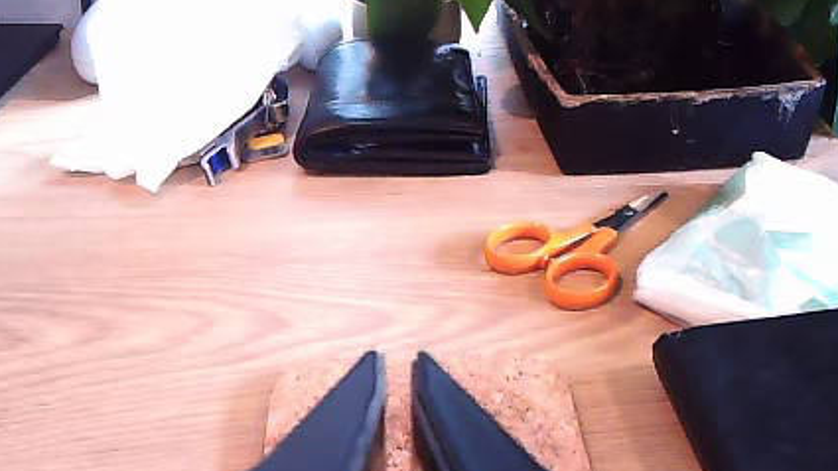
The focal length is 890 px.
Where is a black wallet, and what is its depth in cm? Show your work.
Position in the image: (381, 115)
Opposite edges: (308, 107), (486, 107)
Size in the image = 486 − 308 = 178 px
Real size ≈ 8.7 cm
Depth = focal length × real size / size in the image = 890 × 8.7 / 178 = 43.5 cm
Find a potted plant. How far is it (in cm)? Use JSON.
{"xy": [639, 48], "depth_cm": 46.5}
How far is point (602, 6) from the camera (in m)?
0.45
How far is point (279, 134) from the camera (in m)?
0.46
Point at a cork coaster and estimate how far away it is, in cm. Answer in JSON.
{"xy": [513, 387], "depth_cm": 29.7}
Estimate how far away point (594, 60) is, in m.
0.46
